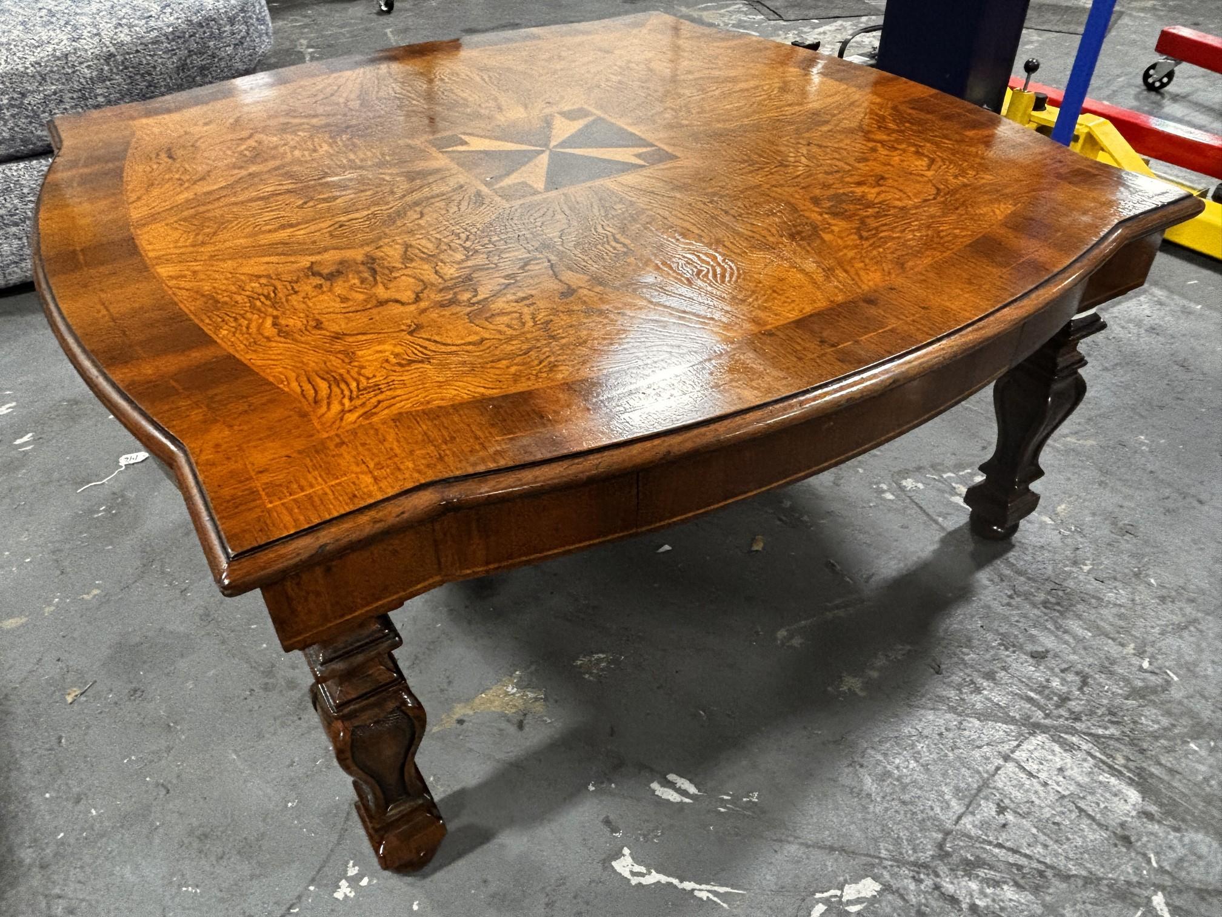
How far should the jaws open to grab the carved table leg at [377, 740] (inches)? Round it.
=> 4 in
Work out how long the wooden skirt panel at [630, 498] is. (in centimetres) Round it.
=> 87 cm
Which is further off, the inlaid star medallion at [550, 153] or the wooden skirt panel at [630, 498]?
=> the inlaid star medallion
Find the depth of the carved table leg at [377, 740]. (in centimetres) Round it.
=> 140 cm
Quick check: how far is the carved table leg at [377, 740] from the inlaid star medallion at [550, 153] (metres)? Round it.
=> 0.86 m
